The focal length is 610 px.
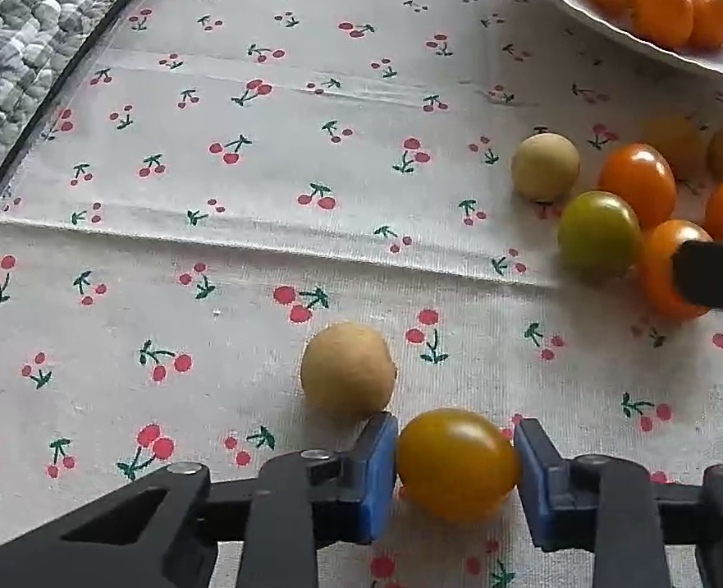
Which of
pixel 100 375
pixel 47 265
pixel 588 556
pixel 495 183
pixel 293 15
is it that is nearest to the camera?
pixel 588 556

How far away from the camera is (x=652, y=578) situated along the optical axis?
0.199 feet

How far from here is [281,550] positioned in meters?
0.074

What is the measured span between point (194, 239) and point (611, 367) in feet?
0.476

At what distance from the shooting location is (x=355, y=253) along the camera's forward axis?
20.4 cm

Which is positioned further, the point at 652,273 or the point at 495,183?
the point at 495,183

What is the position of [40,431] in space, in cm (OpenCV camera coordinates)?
(-10.0, 4.1, 16.7)

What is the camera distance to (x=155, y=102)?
9.69 inches

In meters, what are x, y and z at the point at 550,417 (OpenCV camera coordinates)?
(0.056, 0.038, 0.176)

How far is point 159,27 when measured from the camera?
10.81 inches

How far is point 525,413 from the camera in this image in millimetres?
177

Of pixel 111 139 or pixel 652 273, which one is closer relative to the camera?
pixel 652 273

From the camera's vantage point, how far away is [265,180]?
0.223 metres

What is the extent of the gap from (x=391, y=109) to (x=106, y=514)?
0.667 ft

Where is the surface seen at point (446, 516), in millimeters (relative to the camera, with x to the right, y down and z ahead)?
(20, 54, 142)

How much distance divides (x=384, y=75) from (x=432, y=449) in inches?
7.04

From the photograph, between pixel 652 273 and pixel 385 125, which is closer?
pixel 652 273

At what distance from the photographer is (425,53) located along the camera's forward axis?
269 mm

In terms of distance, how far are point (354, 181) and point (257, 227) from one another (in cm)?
4.2

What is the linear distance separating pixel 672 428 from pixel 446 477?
8.7cm

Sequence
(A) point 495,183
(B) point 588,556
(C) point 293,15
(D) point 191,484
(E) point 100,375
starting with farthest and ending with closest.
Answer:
(C) point 293,15, (A) point 495,183, (E) point 100,375, (B) point 588,556, (D) point 191,484

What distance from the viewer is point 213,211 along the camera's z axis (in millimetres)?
212

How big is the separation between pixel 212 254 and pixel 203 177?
3.7cm
